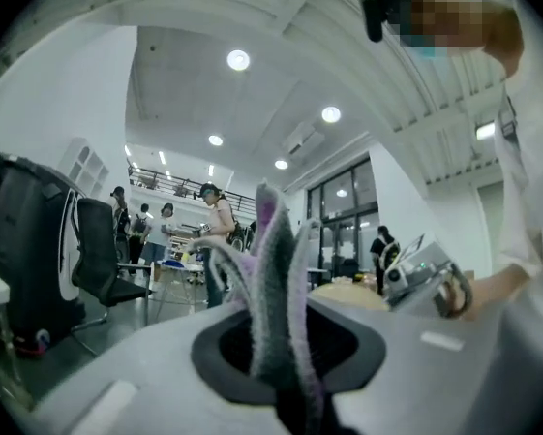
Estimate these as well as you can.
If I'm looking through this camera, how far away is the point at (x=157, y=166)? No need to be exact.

About 656 cm.

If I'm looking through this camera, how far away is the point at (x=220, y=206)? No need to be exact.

About 147 cm.

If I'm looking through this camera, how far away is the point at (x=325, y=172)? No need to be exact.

About 545 cm.

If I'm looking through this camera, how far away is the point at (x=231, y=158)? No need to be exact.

About 646 cm.

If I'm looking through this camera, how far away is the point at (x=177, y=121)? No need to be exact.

About 479 cm.

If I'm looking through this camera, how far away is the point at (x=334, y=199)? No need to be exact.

About 539 cm.

